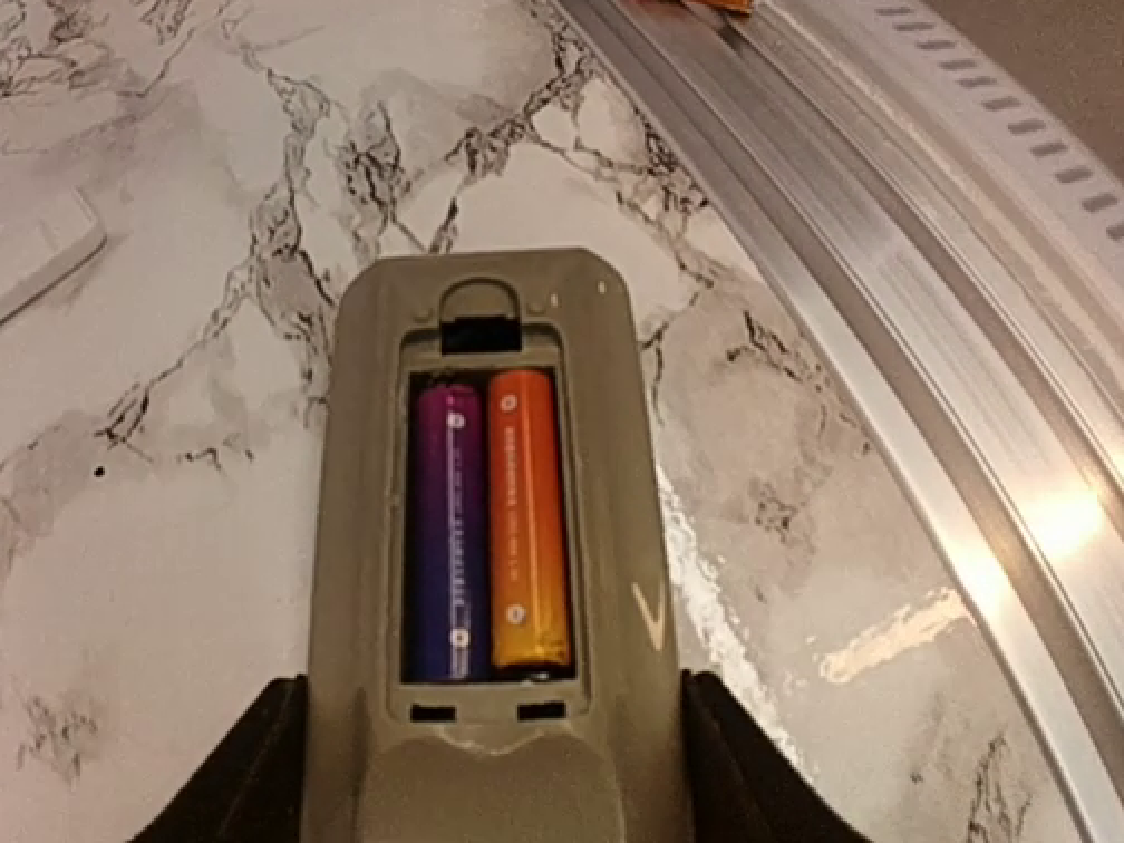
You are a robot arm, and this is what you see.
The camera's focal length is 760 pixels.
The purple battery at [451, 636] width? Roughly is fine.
10 mm.

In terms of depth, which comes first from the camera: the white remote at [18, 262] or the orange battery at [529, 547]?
The orange battery.

